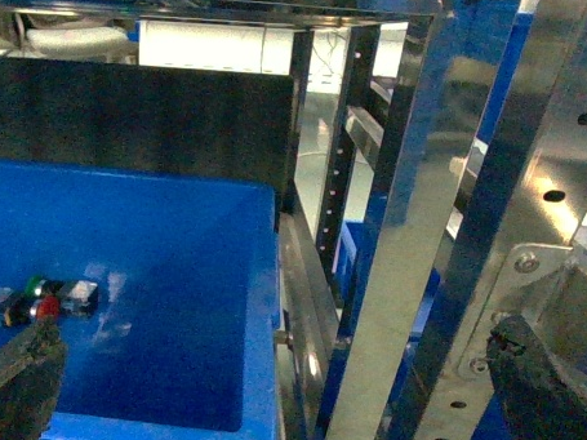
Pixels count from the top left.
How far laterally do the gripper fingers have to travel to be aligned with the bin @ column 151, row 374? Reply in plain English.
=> Estimate: 9.1 cm left.
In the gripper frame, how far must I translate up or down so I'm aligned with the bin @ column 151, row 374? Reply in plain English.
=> That's 32.0 cm down, gripper frame.
